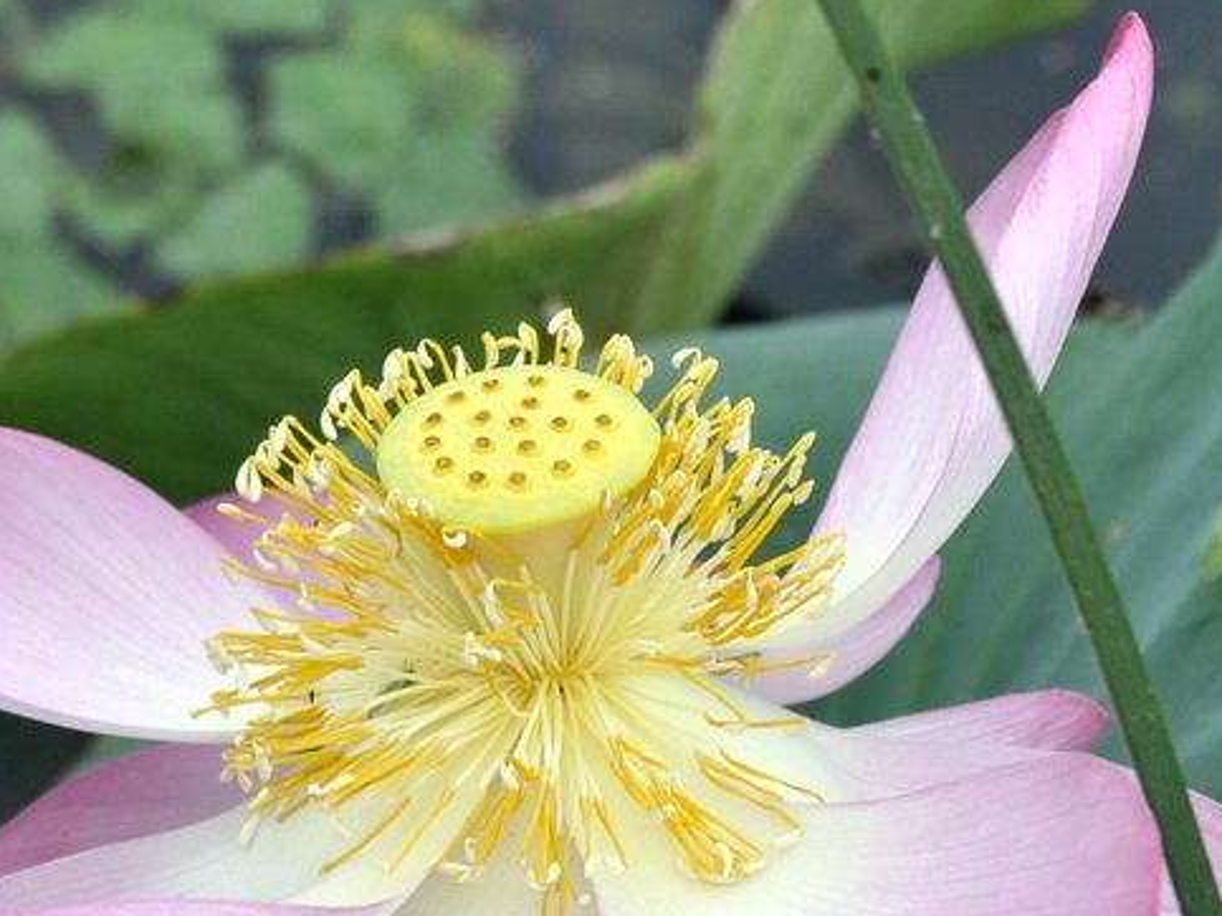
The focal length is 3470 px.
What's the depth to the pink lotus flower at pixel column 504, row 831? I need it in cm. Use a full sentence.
The depth of the pink lotus flower at pixel column 504, row 831 is 42.3 cm.

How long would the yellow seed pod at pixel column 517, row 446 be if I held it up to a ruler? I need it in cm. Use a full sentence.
Tip to tip, the yellow seed pod at pixel column 517, row 446 measures about 3.5 cm.

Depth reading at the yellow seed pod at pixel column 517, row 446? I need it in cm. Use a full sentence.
In camera coordinates, the yellow seed pod at pixel column 517, row 446 has a depth of 42.8 cm.

